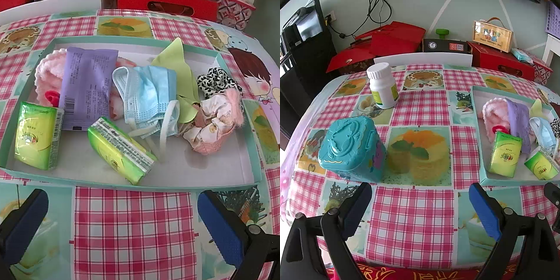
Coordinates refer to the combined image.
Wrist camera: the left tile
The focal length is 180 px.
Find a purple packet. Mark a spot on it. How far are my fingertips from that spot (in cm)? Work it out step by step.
Where the fingertips would meet: pixel (122, 187), depth ~ 12.9 cm
Purple packet: pixel (89, 86), depth ~ 19.4 cm
Forward = object depth - fingertip depth = 19.4 - 12.9 = 6.5 cm
Right of the fingertips ~ -3.7 cm
Down from the fingertips ~ -9.3 cm
Distance = sqrt(forward**2 + right**2 + down**2) = sqrt(6.5**2 + (-3.7)**2 + (-9.3)**2) = 11.9 cm
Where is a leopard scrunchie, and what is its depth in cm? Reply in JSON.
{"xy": [217, 81], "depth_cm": 21.5}
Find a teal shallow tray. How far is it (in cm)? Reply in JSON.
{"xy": [126, 186], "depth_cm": 15.3}
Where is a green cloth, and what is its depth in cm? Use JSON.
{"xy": [177, 60], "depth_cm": 25.0}
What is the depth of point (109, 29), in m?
0.32
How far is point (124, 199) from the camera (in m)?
0.18
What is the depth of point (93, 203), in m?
0.17
